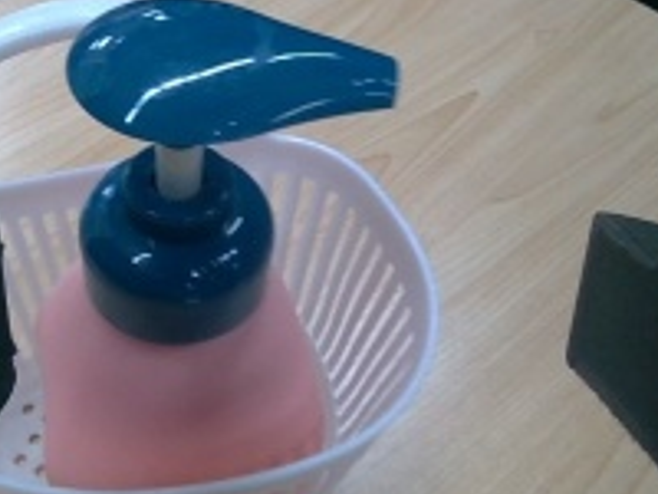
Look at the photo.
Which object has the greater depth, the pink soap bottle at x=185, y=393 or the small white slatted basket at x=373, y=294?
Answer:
Probably the small white slatted basket.
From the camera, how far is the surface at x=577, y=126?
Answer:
14.8 inches from the camera.
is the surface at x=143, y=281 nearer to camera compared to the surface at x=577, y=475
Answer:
yep
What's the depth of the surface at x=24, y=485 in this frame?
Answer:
Somewhere near 5.2 inches.
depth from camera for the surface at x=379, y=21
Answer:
The surface at x=379, y=21 sits about 16.0 inches away.
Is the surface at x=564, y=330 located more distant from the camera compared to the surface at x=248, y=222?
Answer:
yep
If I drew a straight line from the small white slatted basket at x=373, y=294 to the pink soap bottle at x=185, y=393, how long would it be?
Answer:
Approximately 3.0 inches.
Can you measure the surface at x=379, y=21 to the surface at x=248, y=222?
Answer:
Approximately 11.9 inches.
